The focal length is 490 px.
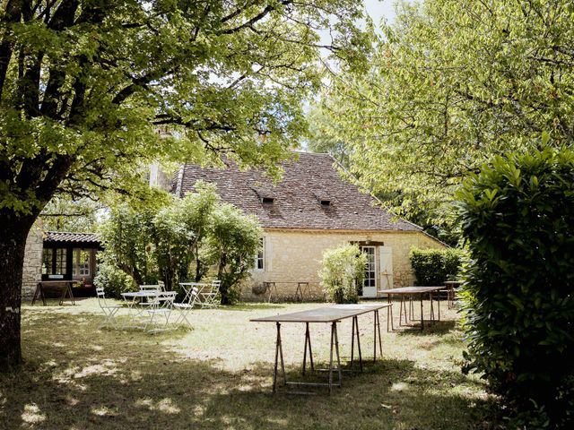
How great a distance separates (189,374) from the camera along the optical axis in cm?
684

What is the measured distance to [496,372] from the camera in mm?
4539

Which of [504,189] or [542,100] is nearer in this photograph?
[504,189]

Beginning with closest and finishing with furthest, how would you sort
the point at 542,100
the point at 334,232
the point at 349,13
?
the point at 542,100, the point at 349,13, the point at 334,232

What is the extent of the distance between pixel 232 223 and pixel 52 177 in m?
10.1

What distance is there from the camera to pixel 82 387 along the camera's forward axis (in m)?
6.14

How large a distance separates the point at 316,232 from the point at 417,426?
51.2 ft

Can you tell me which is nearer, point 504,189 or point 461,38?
point 504,189

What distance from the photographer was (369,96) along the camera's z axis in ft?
27.8

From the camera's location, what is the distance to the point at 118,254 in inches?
657

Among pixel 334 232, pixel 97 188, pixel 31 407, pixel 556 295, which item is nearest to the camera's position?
pixel 556 295

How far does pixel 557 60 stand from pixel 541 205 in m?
3.29

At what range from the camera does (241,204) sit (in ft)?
65.8

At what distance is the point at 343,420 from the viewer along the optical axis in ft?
15.5

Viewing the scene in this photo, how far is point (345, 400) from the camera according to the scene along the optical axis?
5.37 m

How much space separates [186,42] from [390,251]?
16.5 metres

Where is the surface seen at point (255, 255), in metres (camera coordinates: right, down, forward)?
(-1.15, 1.47, 17.67)

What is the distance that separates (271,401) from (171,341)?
4.57m

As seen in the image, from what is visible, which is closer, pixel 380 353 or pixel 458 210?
pixel 458 210

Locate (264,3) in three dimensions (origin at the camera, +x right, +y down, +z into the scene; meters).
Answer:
(-0.35, -3.28, 7.57)

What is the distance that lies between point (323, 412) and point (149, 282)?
41.7 ft

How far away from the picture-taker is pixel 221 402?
17.8 ft

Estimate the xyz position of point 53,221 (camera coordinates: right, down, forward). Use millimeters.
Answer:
(-6889, 198, 14438)
